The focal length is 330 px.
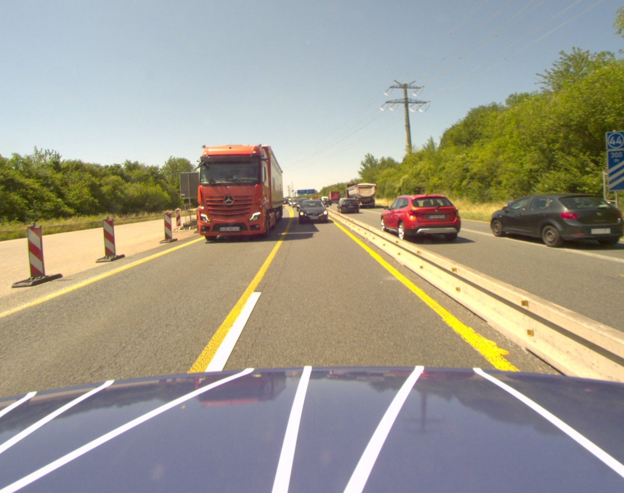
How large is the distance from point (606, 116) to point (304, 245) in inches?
622

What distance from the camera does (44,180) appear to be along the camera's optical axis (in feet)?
124

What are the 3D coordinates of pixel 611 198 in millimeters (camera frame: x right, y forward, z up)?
(13161, 14555, 2173)

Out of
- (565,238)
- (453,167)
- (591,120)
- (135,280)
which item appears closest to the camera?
(135,280)

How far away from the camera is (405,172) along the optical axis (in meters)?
51.8

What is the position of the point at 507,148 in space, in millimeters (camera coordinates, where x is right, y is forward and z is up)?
(15743, 25979, 7922)

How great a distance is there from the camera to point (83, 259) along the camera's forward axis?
36.0 ft

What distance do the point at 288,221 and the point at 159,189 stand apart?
4404 cm

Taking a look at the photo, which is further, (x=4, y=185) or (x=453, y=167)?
(x=4, y=185)

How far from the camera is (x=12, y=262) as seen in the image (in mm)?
11787

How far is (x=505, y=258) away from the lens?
840 centimetres

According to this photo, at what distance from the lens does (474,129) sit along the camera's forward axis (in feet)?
120

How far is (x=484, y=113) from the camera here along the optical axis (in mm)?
36773

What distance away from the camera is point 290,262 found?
348 inches

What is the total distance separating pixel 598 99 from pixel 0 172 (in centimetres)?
4780

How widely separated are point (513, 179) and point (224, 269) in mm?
18771

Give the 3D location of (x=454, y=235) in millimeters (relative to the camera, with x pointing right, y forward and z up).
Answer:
(3461, 8128, 298)

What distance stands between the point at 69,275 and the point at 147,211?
52433 mm

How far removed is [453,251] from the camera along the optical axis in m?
9.41

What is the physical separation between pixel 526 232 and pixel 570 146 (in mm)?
11436

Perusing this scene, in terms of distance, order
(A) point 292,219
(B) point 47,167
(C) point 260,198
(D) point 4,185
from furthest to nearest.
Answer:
(B) point 47,167 > (D) point 4,185 > (A) point 292,219 > (C) point 260,198

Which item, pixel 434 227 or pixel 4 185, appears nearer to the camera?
pixel 434 227

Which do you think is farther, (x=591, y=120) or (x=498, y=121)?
(x=498, y=121)
